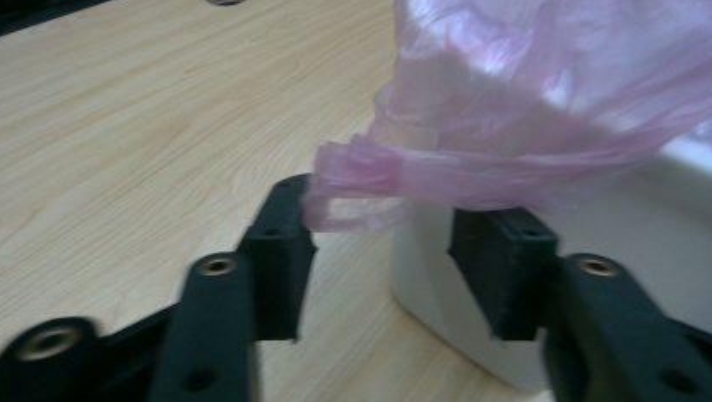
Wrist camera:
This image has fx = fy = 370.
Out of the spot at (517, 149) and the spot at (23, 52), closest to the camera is the spot at (517, 149).
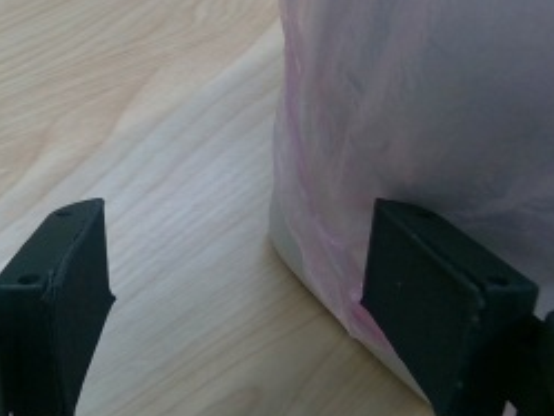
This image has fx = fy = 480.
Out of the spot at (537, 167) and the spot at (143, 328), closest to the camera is the spot at (537, 167).
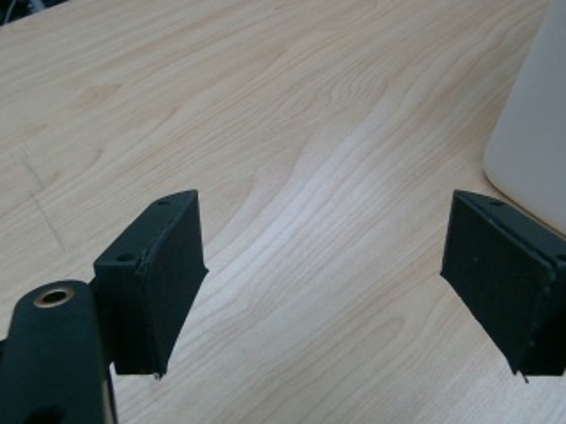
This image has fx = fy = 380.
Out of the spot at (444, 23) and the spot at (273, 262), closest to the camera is the spot at (273, 262).
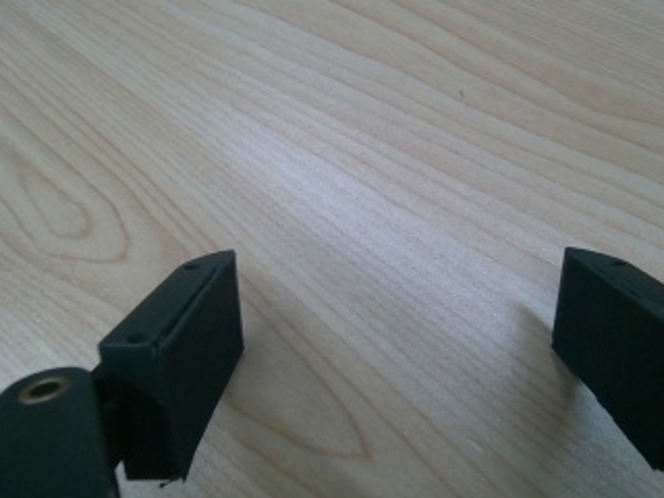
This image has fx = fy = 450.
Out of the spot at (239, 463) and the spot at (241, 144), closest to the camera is the spot at (239, 463).
